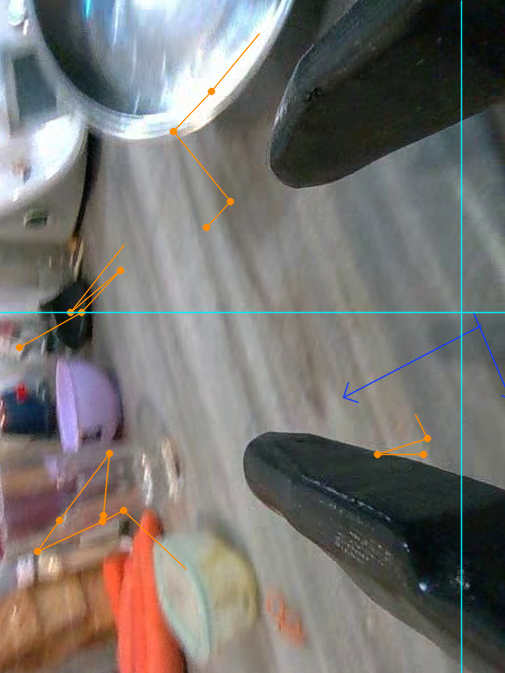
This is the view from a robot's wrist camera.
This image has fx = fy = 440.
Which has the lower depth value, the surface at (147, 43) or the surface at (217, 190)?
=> The surface at (147, 43), I think.
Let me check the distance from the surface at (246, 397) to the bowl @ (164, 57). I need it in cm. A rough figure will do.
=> Estimated: 19 cm.
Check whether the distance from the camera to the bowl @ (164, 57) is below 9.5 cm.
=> No.
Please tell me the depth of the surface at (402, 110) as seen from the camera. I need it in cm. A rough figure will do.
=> It's 8 cm away.
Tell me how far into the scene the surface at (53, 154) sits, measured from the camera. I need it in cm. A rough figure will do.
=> Roughly 50 cm.
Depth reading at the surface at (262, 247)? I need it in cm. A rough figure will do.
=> That's 24 cm.
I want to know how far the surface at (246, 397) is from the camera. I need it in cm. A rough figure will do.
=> Maybe 27 cm.
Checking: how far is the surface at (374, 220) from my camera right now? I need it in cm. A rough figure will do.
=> 17 cm, roughly.
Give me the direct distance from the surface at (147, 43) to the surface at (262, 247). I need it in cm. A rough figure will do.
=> About 12 cm apart.
